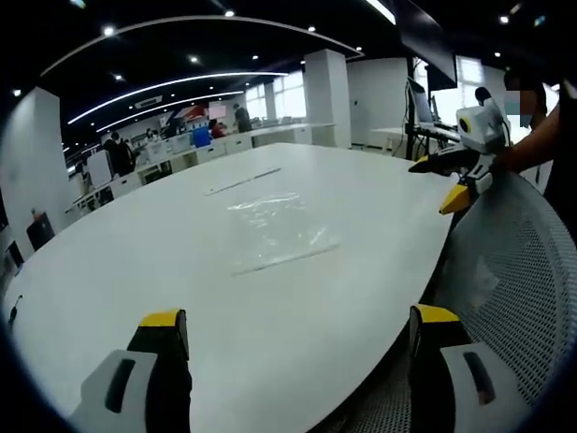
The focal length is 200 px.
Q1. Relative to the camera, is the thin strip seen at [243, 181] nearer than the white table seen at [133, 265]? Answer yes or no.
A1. No.

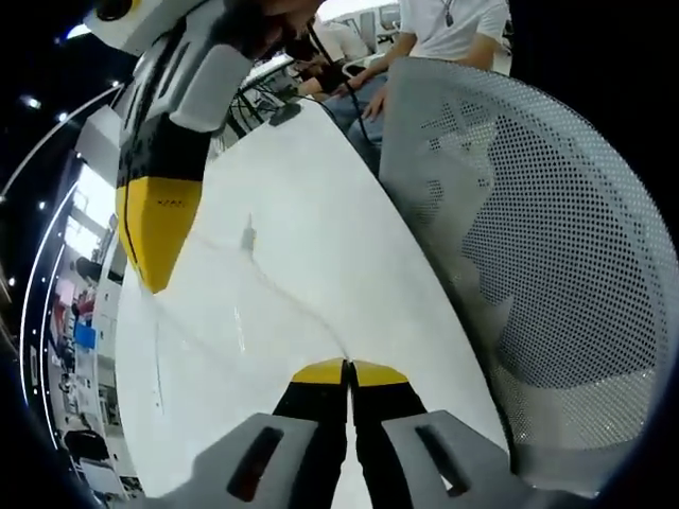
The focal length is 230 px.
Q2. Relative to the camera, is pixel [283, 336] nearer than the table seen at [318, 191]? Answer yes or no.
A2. Yes.

